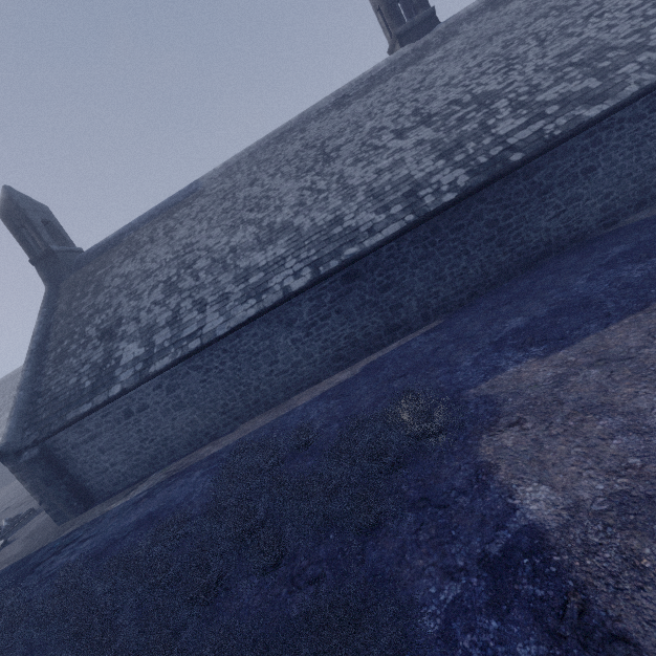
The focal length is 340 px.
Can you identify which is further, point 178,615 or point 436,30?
point 436,30

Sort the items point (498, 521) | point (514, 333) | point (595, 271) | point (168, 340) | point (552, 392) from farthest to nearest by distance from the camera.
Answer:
1. point (168, 340)
2. point (595, 271)
3. point (514, 333)
4. point (552, 392)
5. point (498, 521)

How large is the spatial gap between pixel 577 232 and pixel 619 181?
1.62 metres

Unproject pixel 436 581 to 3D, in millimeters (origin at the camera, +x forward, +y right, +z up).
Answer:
(3339, 1080, -2523)

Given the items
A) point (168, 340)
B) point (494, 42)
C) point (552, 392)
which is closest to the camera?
point (552, 392)

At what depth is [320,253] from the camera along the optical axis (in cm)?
1011

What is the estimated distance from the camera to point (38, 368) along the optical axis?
12683 mm

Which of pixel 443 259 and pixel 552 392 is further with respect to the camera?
pixel 443 259

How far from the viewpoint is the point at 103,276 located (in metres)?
14.2

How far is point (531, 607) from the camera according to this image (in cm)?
276

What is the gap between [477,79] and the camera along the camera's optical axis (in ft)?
37.8

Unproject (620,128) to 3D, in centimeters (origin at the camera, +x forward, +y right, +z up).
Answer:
(900, 778, 531)

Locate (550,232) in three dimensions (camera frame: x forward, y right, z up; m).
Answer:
(9.57, 6.31, 2.72)

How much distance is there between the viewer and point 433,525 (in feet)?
12.9

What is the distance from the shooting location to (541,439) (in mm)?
4225

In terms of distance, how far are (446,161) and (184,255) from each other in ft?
31.5

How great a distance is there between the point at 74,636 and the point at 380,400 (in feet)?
20.8

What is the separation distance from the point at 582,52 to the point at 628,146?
3.63 meters

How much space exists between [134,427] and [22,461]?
372 centimetres

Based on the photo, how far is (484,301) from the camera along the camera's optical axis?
946 centimetres

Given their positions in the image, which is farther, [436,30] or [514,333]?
[436,30]

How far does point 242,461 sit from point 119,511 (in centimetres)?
527

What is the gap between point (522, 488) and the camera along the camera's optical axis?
3.76 metres
